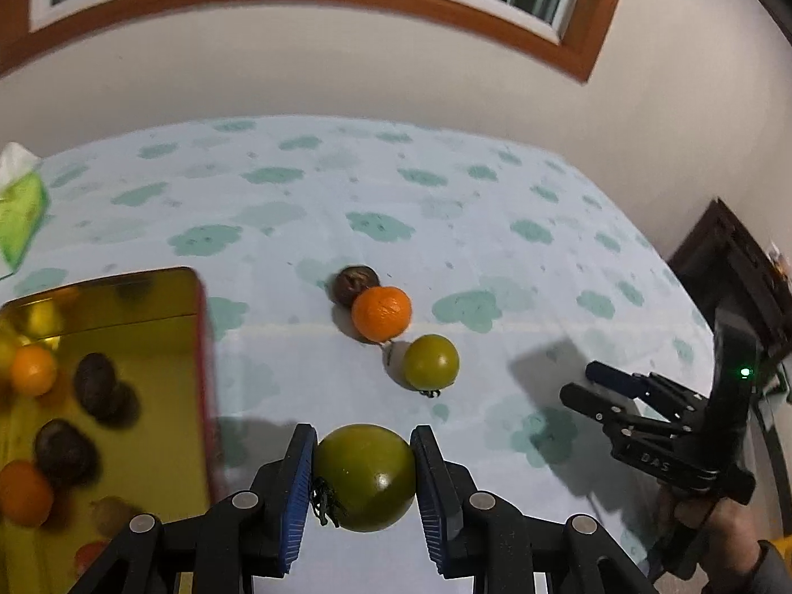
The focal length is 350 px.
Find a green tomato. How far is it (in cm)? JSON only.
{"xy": [364, 477], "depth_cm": 9.8}
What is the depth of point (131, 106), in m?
0.50
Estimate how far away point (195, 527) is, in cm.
7.0
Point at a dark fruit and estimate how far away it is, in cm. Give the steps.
Location: (355, 285)
Edge pixels: (332, 299), (371, 268)
Span in pixels = √((371 - 332)² + (299 - 268)²) = 50 px
Physical span ≈ 3.7 cm
Depth = focal length × physical span / span in pixels = 350 × 3.7 / 50 = 25.9 cm
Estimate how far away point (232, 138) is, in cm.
40.6
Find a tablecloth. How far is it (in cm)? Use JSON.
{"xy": [417, 199], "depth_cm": 37.2}
